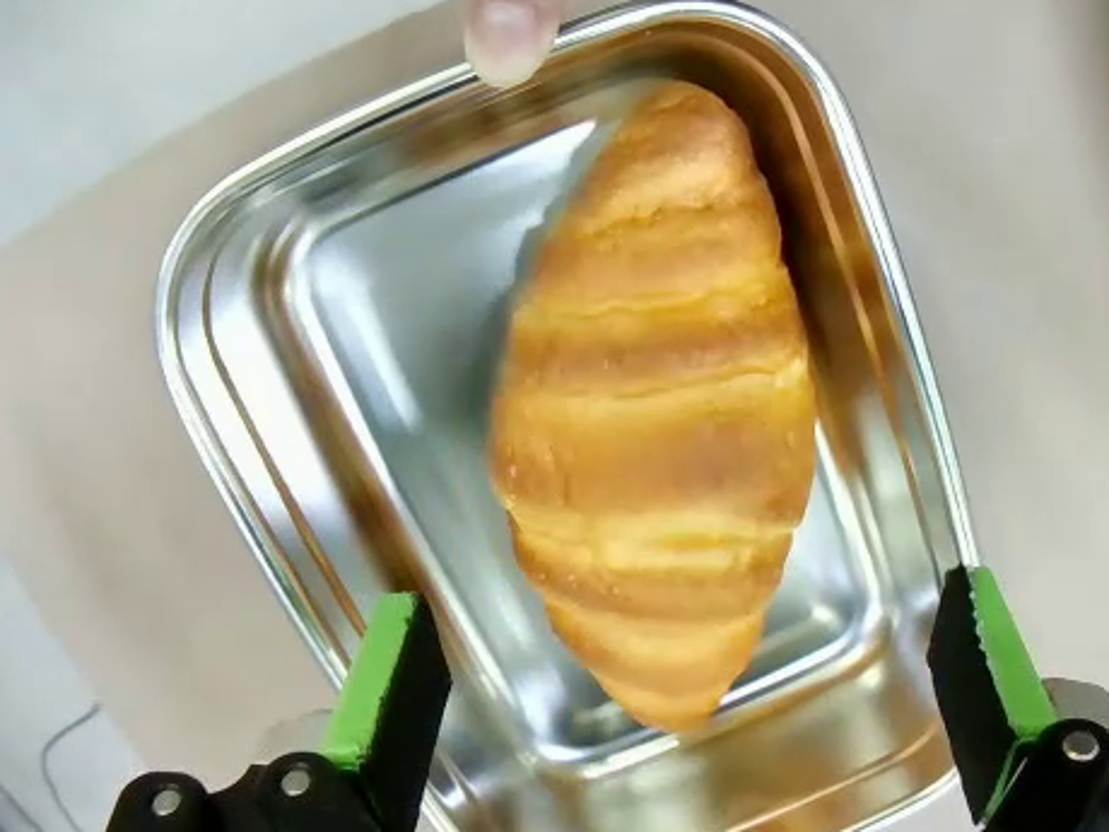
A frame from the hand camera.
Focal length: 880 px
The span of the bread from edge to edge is 0.064 m.
